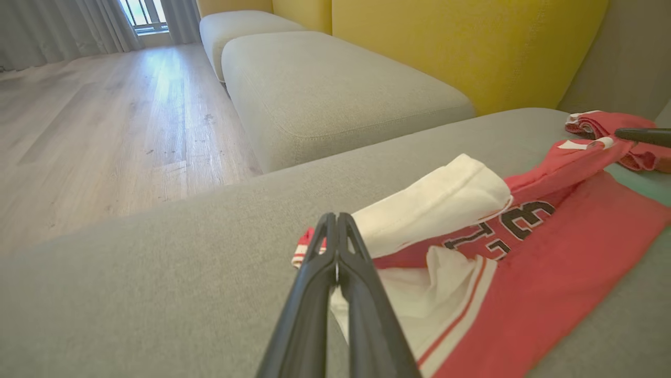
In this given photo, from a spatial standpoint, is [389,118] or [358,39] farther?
[358,39]

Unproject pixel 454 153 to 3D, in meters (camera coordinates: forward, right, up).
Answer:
(0.383, 0.178, 0.070)

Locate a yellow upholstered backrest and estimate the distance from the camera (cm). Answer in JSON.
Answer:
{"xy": [472, 47], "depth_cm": 68.7}

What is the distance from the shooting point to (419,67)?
2.870ft

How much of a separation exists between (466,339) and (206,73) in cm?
235.1

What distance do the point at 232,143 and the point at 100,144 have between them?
0.633m

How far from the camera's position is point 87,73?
80.05 inches

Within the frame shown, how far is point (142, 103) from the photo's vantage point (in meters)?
1.524

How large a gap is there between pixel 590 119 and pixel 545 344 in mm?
410

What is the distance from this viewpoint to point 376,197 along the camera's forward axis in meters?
0.305

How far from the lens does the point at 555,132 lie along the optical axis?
1.460ft

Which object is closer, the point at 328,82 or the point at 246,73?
the point at 328,82

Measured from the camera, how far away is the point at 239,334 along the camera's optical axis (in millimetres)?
193

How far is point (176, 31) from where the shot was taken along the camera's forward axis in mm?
2702

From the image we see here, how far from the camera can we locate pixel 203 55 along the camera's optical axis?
2.336 m

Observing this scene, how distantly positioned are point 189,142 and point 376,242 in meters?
1.278

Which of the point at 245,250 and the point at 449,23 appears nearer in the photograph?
the point at 245,250

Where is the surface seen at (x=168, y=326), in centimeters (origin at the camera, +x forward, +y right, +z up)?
(19.9, -13.3, -10.1)
